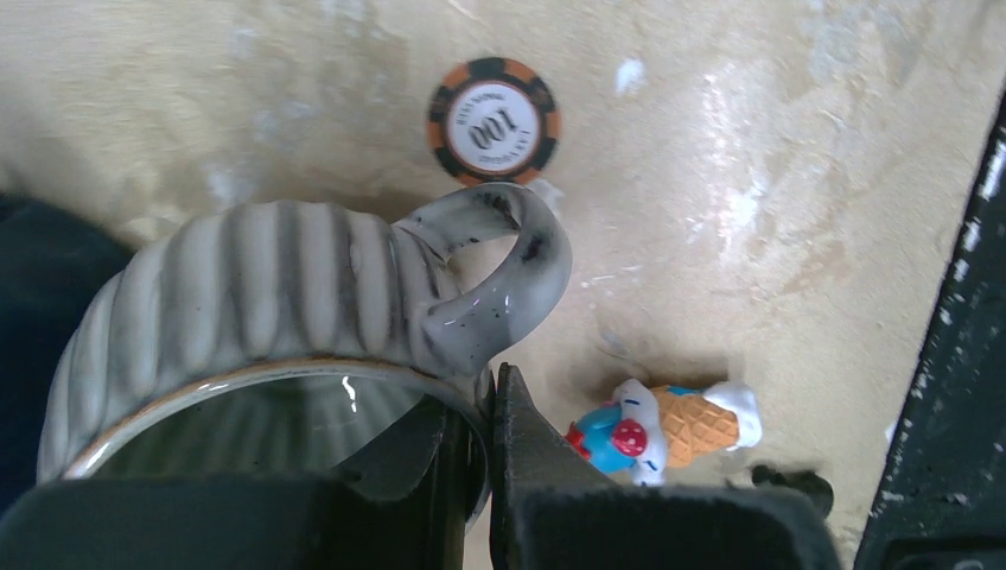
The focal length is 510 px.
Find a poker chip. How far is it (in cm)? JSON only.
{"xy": [494, 112], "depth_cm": 14.9}
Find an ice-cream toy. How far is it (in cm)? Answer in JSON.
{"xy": [664, 424], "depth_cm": 18.4}
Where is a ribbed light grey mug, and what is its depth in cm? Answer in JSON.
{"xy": [278, 327], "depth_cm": 8.8}
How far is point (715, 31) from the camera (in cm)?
13.9
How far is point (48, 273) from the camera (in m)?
0.154
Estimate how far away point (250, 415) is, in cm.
15.8
